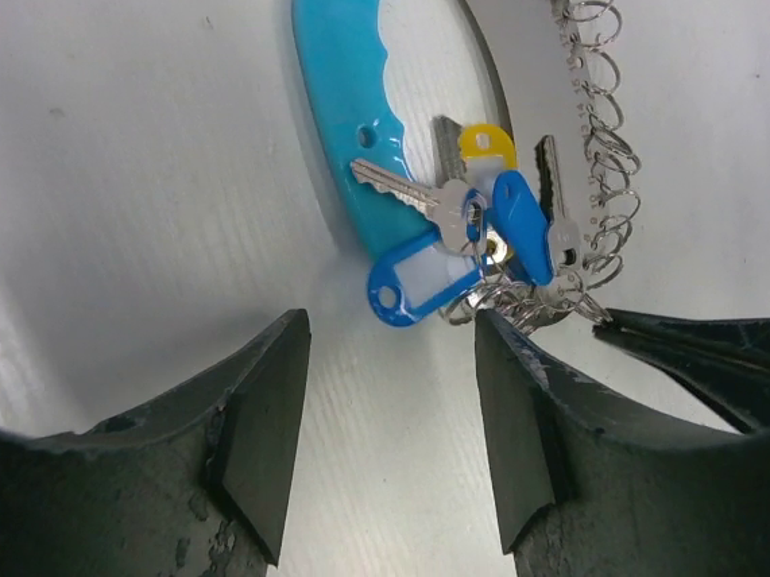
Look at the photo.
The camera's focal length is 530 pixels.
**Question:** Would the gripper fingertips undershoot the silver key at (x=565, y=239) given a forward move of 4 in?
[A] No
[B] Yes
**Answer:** [A]

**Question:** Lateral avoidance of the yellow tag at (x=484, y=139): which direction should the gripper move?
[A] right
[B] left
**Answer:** [B]

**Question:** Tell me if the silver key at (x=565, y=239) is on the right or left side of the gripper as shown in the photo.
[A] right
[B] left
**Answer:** [A]

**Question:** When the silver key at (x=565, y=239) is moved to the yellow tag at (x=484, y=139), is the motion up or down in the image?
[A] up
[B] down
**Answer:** [A]

